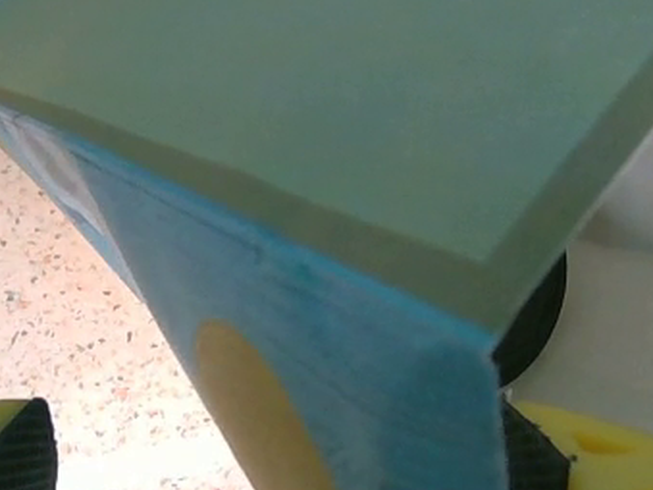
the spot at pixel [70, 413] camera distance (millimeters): 306
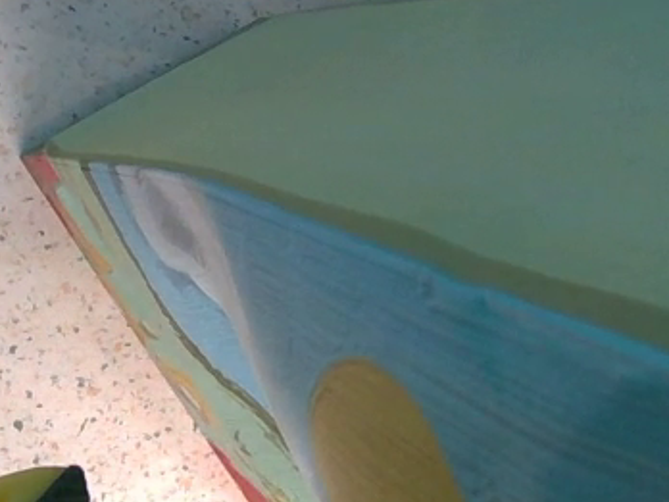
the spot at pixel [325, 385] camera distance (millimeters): 92
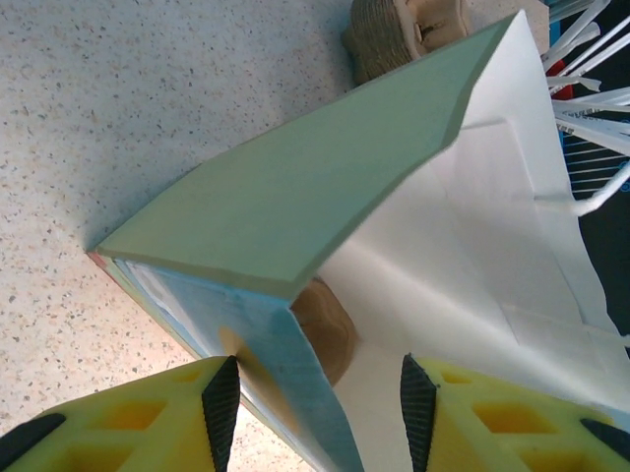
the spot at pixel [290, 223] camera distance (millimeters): 83
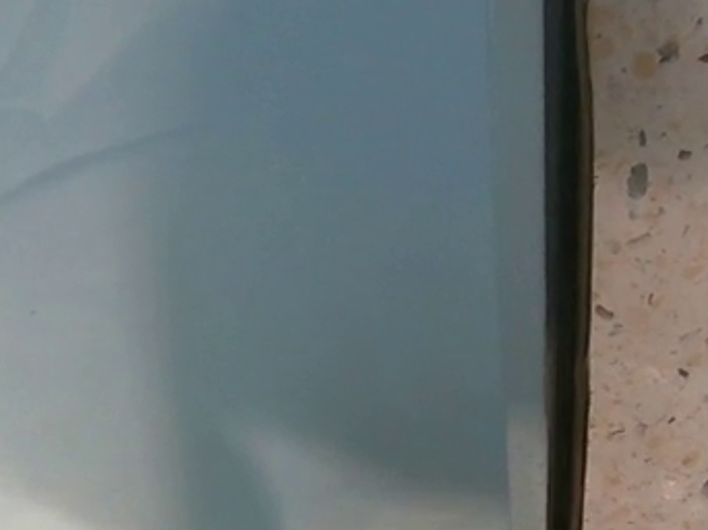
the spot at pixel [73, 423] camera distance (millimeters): 101
